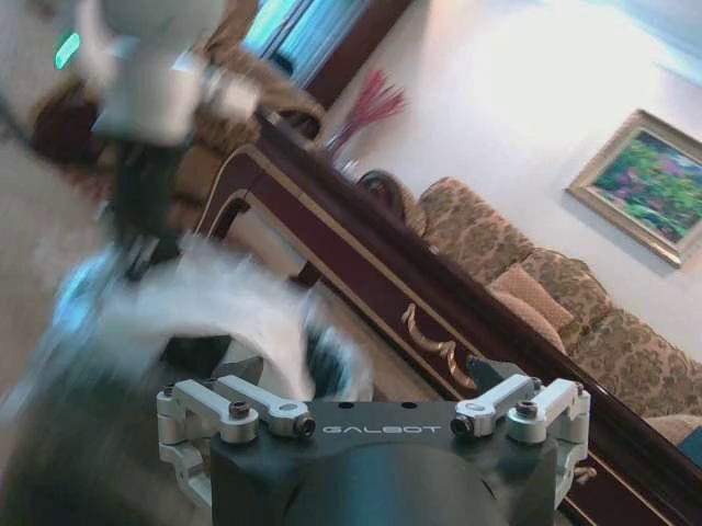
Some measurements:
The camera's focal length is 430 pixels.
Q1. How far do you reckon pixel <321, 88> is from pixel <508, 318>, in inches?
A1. 112.7 inches

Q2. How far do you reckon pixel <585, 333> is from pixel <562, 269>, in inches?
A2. 15.4 inches

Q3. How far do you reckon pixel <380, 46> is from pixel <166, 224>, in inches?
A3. 137.4 inches

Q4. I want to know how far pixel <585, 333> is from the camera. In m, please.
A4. 2.434 metres

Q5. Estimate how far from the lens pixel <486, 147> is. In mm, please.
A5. 3009 millimetres

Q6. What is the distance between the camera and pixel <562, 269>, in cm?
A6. 253.9 centimetres

